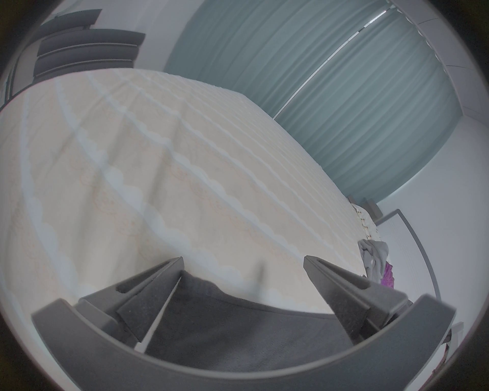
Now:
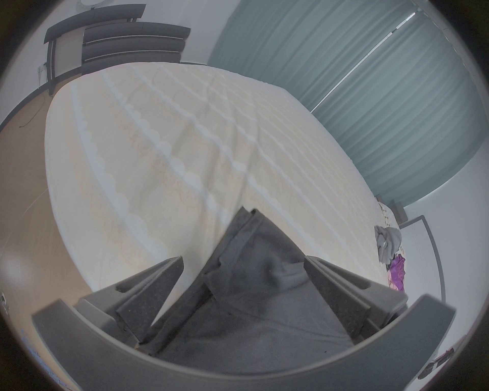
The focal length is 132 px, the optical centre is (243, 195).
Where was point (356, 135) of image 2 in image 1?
[322, 139]
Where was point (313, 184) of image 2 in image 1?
[286, 246]
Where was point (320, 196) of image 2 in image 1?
[299, 263]
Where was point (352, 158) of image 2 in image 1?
[320, 163]
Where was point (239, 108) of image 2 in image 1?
[141, 124]
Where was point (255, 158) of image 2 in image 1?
[137, 259]
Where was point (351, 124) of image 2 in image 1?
[317, 127]
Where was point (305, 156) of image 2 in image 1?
[269, 189]
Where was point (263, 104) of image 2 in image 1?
[201, 110]
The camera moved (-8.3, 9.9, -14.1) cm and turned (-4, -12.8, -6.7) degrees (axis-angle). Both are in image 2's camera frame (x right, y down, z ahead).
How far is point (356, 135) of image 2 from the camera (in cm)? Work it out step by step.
Match in image 1: (322, 139)
Lens distortion: too large to triangulate
Depth by eye ≈ 103.1 cm
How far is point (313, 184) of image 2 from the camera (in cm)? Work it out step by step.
Match in image 1: (286, 246)
Lens distortion: too large to triangulate
Depth by eye ≈ 30.7 cm
